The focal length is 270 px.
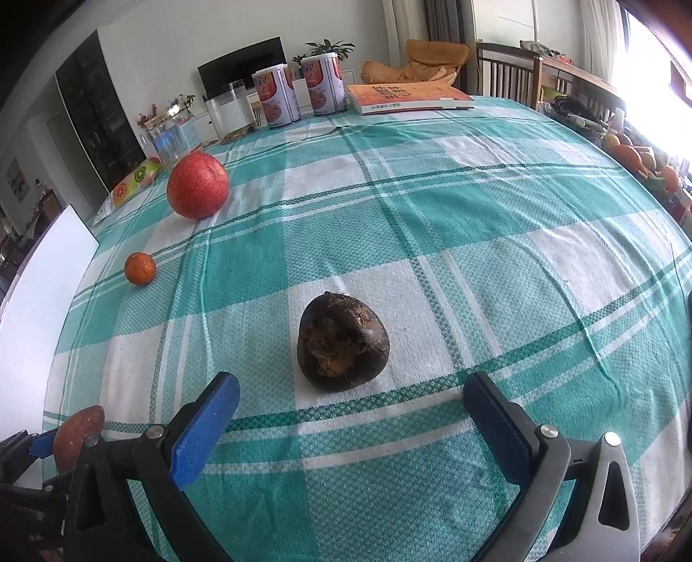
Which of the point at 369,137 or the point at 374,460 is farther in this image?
the point at 369,137

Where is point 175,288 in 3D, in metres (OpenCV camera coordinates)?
(-0.140, -0.007, 0.180)

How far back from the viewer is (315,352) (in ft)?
0.361

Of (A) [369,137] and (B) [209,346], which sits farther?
(A) [369,137]

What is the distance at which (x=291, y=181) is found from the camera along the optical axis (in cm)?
24.3

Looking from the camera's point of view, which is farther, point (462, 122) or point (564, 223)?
point (462, 122)

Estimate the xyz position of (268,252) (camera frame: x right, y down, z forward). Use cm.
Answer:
(-5.9, -3.3, 18.5)

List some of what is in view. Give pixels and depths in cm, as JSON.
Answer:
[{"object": "dark round root", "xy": [341, 341], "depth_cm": 10.6}]

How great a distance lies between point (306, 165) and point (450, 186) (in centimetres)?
15.4

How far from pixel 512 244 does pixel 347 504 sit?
178 millimetres

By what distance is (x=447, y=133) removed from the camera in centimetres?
27.5

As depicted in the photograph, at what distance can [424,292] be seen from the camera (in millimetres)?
144

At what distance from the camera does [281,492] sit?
0.302 ft

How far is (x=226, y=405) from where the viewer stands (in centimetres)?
9.7

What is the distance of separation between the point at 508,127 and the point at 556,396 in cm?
38.4

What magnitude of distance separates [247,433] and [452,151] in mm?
301

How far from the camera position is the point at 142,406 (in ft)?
0.400

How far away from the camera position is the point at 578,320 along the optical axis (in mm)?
114
